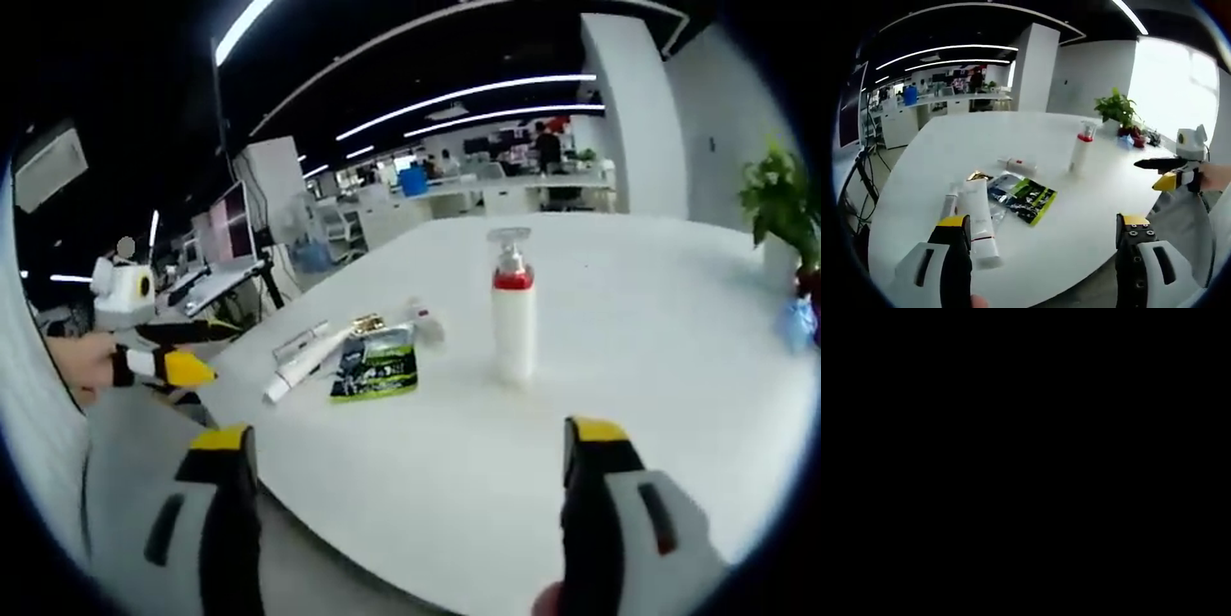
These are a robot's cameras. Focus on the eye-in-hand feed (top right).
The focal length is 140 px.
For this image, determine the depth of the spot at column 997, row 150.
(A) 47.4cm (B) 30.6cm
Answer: A
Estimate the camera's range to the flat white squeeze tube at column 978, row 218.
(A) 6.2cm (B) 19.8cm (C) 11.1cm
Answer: B
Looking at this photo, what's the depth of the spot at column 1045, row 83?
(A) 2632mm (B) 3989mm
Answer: A
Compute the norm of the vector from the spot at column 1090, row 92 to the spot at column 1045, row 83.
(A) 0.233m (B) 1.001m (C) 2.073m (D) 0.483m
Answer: B
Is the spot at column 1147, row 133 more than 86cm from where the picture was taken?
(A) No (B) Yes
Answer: B
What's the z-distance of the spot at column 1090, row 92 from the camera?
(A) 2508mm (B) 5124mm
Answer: A
